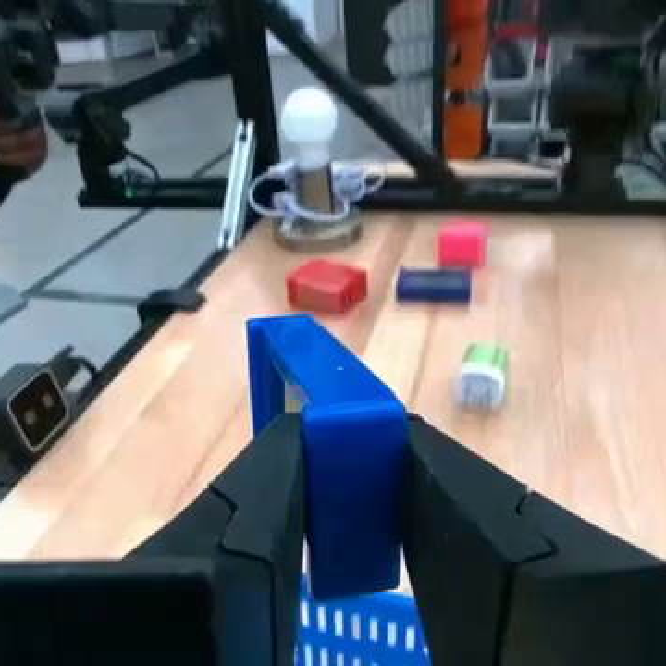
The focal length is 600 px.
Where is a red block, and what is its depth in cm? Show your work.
Location: (328, 283)
Edges: (287, 285), (365, 285)
Size in pixels = 365 - 287 = 78 px
True size ≈ 6.7 cm
Depth = focal length × true size / size in pixels = 600 × 6.7 / 78 = 51.5 cm
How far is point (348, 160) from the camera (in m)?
0.751
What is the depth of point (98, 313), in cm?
238.3
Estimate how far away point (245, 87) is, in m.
0.656
